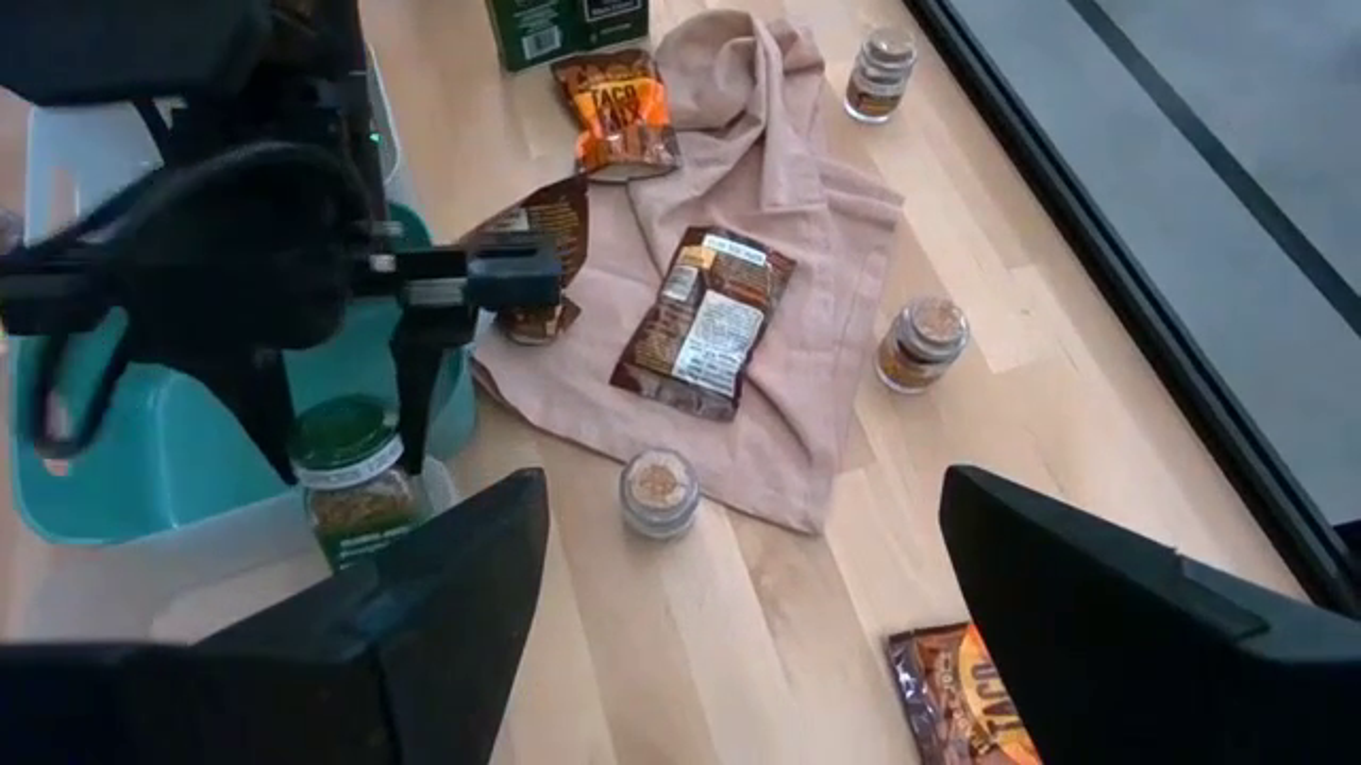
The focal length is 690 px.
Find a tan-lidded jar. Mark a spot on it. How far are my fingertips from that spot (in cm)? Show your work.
Where the fingertips would meet: pixel (747, 499), depth ≈ 10.9 cm
Tan-lidded jar: pixel (923, 343), depth ≈ 38.3 cm
Ahead = object depth − fingertip depth = 38.3 − 10.9 = 27.4 cm
Right of the fingertips ≈ 12.5 cm
Down from the fingertips ≈ -4.0 cm
Straight-line distance = √(ahead² + right² + down²) = √(27.4² + 12.5² + (-4.0)²) = 30.4 cm
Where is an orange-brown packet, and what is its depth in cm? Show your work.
Pixel: (611, 81)
Edge pixels: (582, 124), (666, 103)
Size in pixels = √((666 − 582)² + (124 − 103)²) = 87 px
Real size ≈ 6.4 cm
Distance = focal length × real size ÷ size in pixels = 690 × 6.4 ÷ 87 = 50.8 cm
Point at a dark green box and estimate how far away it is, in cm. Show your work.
Pixel: (556, 32)
Edge pixels: (496, 36), (647, 36)
Size in pixels = 647 − 496 = 151 px
Real size ≈ 12.0 cm
Distance = focal length × real size ÷ size in pixels = 690 × 12.0 ÷ 151 = 54.8 cm
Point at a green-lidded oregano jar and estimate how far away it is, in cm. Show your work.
Pixel: (366, 500)
Edge pixels: (305, 496), (398, 459)
Size in pixels = √((398 − 305)² + (496 − 459)²) = 100 px
Real size ≈ 3.9 cm
Distance = focal length × real size ÷ size in pixels = 690 × 3.9 ÷ 100 = 26.9 cm
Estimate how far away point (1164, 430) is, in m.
0.42
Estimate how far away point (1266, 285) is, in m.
1.53
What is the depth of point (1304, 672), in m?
0.05
